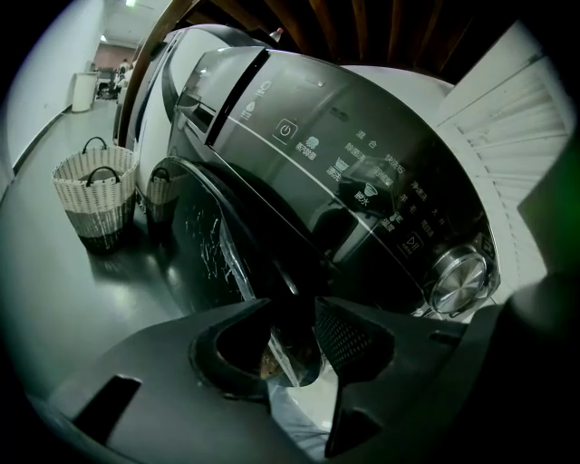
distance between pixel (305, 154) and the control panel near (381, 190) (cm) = 6.3
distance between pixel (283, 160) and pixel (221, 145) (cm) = 8.2
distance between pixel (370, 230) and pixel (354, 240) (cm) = 1.4
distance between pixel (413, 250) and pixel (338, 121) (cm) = 11.4
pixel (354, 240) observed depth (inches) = 4.0
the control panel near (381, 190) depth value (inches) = 3.3
